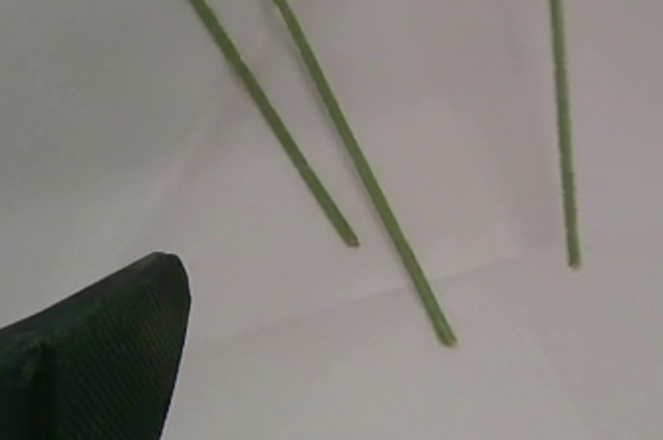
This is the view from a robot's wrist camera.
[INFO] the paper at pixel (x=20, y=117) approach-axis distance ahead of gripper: 12.4 centimeters
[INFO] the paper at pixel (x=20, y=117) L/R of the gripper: left
